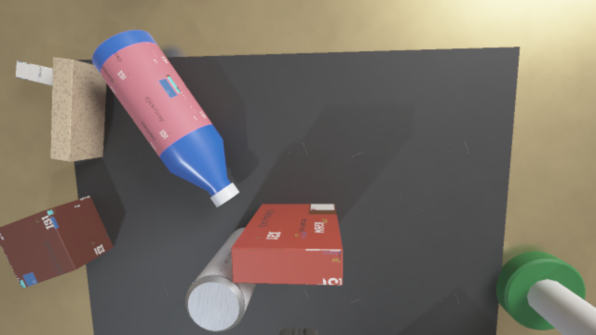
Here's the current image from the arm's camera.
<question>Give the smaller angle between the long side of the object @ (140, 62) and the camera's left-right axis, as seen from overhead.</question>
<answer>Approximately 56°.</answer>
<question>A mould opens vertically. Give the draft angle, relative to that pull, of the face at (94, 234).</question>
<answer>Approximately 0°.</answer>
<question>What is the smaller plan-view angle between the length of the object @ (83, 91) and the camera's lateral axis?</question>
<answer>Approximately 82°.</answer>
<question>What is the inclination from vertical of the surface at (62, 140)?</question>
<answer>Approximately 90°.</answer>
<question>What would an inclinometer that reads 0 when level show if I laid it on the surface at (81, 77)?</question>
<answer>Approximately 90°.</answer>
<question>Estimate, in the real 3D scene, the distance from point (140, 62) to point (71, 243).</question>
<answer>Approximately 22 cm.</answer>
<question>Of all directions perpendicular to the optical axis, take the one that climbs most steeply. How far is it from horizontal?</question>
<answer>Approximately 9°.</answer>
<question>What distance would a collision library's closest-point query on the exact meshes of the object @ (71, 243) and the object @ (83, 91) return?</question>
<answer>Approximately 5 cm.</answer>
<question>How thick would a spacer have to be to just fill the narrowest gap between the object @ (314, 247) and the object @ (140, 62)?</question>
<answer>Approximately 3 cm.</answer>
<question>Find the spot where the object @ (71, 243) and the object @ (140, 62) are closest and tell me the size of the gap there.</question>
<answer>Approximately 13 cm.</answer>
